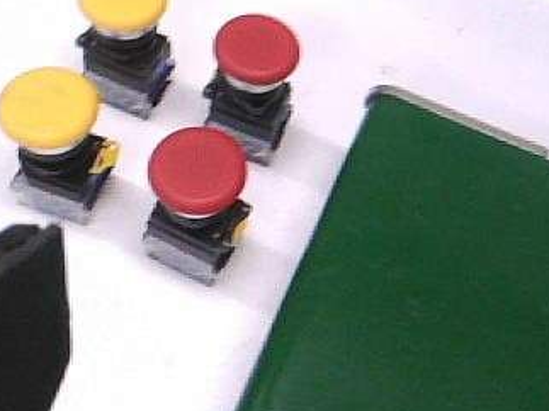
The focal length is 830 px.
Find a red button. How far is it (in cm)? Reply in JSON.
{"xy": [196, 167], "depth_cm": 32.1}
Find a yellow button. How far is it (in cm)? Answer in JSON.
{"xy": [48, 107], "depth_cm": 32.7}
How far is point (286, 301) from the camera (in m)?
0.307
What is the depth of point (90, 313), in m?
0.355
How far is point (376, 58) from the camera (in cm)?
46.1
